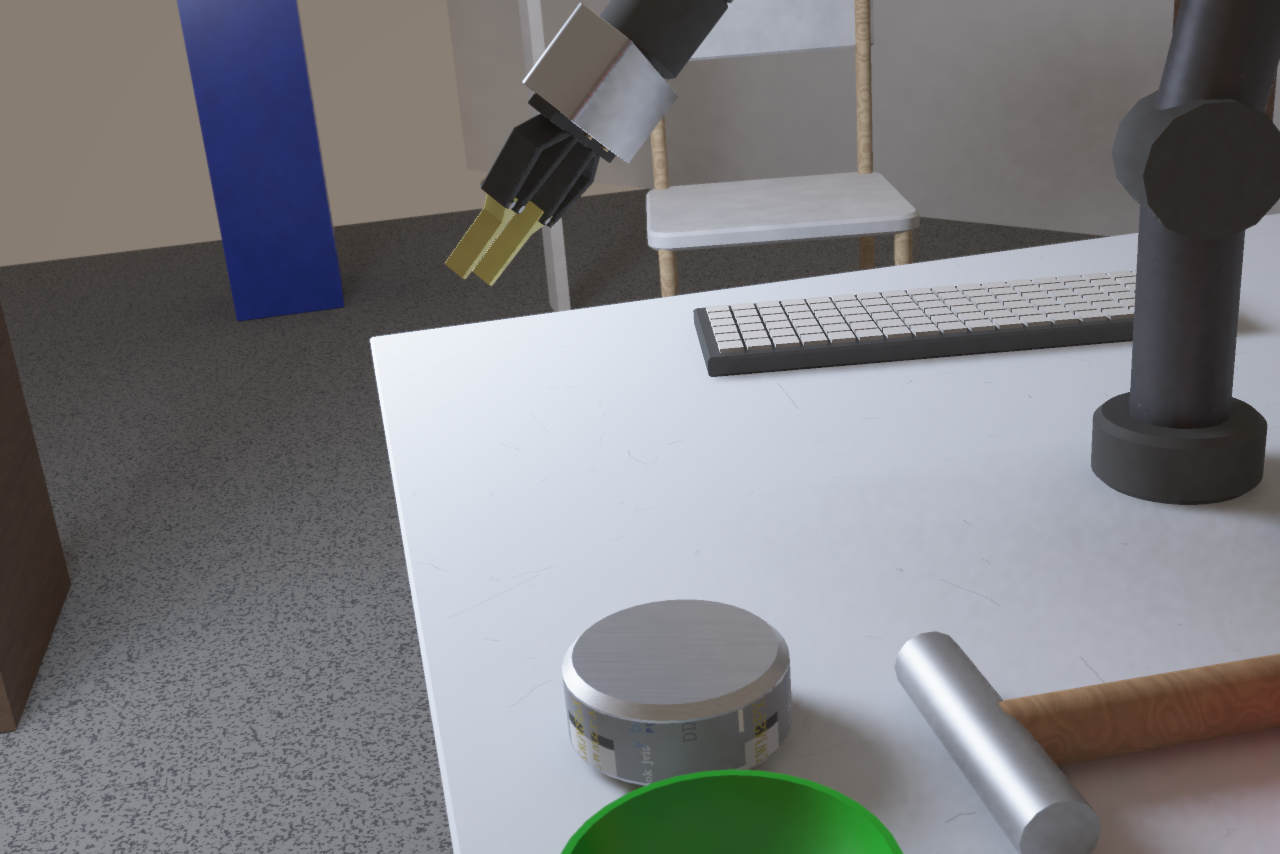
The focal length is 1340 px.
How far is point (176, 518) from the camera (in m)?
2.38
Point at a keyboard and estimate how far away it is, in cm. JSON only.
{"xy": [917, 323], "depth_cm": 92.6}
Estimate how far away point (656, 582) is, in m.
0.63
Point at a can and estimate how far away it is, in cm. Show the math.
Position in the image: (677, 691)
Edges: (566, 704), (790, 676)
Size in pixels = √((790 - 566)² + (704 - 676)²) = 226 px
Actual size ≈ 8.1 cm
Distance from the camera = focal length · actual size / size in pixels = 1340 · 8.1 / 226 = 48.0 cm
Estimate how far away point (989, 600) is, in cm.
58.6
